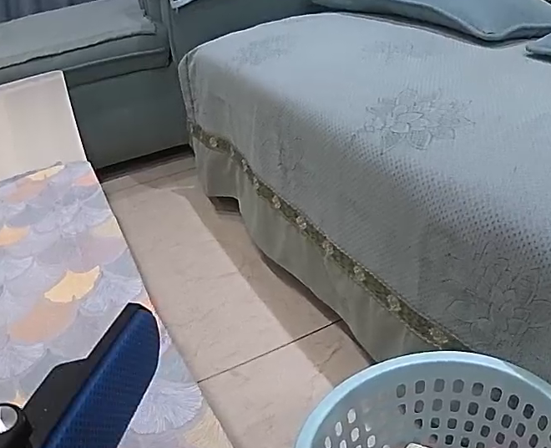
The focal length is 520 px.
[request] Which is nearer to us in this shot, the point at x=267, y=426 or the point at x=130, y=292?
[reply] the point at x=130, y=292
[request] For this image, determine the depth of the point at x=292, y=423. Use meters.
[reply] 0.758 m
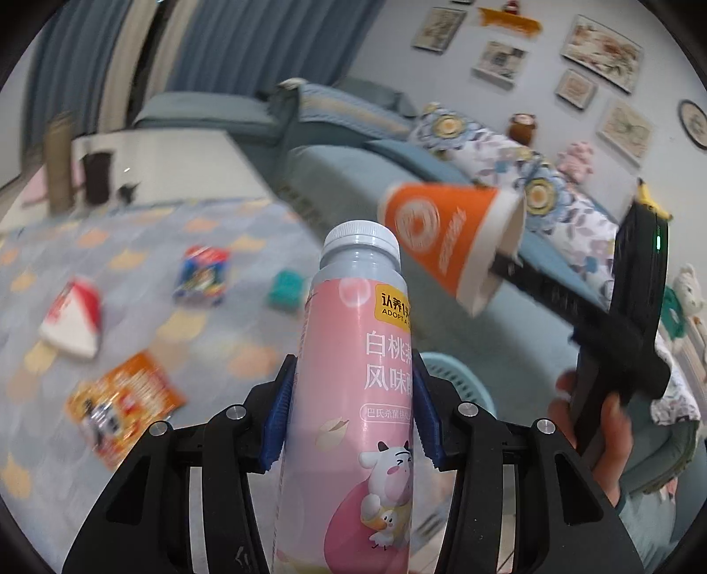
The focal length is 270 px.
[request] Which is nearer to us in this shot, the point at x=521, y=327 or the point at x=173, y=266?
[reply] the point at x=173, y=266
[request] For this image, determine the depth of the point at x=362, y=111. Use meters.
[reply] 1.098 m
